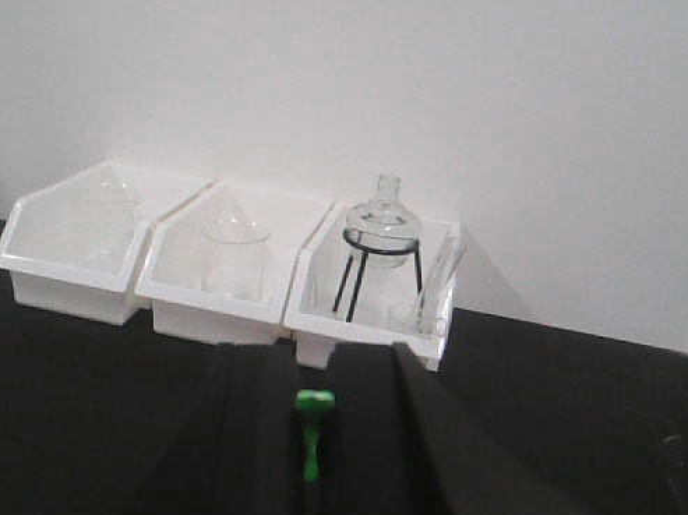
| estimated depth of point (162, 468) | 9 cm |
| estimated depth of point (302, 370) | 70 cm |
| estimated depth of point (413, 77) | 79 cm |
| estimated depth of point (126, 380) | 65 cm |
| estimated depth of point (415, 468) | 9 cm |
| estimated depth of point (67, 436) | 57 cm |
